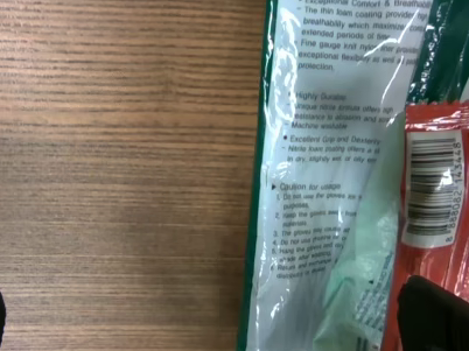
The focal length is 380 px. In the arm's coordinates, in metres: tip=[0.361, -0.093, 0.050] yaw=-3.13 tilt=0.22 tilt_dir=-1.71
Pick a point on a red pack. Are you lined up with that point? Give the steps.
Red pack: at (453, 159)
Where the gripper would land: (195, 214)
Error right in the picture ≈ 0.067 m
Error up in the picture ≈ 0.034 m
Picture right, in the arm's axes = (cos(yaw), sin(yaw)) = (cos(-3.13), sin(-3.13)) = (-1.000, -0.012)
Picture up, in the arm's axes = (-sin(yaw), cos(yaw)) = (0.012, -1.000)
Move = error right × picture right + error up × picture up = 0.067 × (-1.000, -0.012) + 0.034 × (0.012, -1.000) = (-0.067, -0.035) m
New position = tip + move = (0.361, -0.093) + (-0.067, -0.035) = (0.294, -0.128) m
Length of the move = √((-0.067)² + (-0.035)²) = 0.076 m
Lined up (within 0.02 m)? 0.076 ≥ 0.02, so no
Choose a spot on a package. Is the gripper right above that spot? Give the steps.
Package: at (349, 1)
Where the gripper would land: (195, 214)
Error right in the picture ≈ 0.050 m
Error up in the picture ≈ 0.079 m
Picture right, in the arm's axes = (cos(yaw), sin(yaw)) = (cos(-3.13), sin(-3.13)) = (-1.000, -0.012)
Picture up, in the arm's axes = (-sin(yaw), cos(yaw)) = (0.012, -1.000)
Move = error right × picture right + error up × picture up = 0.050 × (-1.000, -0.012) + 0.079 × (0.012, -1.000) = (-0.049, -0.080) m
New position = tip + move = (0.361, -0.093) + (-0.049, -0.080) = (0.312, -0.173) m
Length of the move = √((-0.049)² + (-0.080)²) = 0.094 m
Lined up (within 0.02 m)? 0.094 ≥ 0.02, so no
